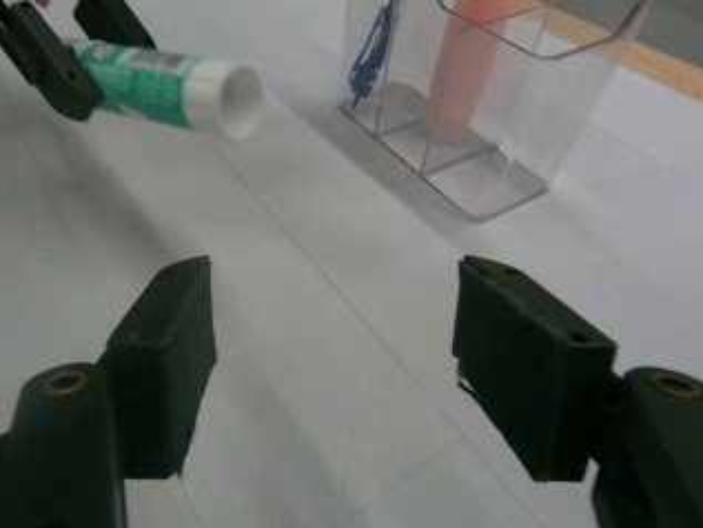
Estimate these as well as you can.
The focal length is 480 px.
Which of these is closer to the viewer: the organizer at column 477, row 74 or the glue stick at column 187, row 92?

Closer: the glue stick

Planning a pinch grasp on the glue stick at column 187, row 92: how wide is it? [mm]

About 23 mm.

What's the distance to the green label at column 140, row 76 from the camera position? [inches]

Roughly 6 in from the viewpoint.

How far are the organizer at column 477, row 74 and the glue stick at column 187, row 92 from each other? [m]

I'd say 0.12 m.

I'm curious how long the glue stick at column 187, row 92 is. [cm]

That's around 6 cm.

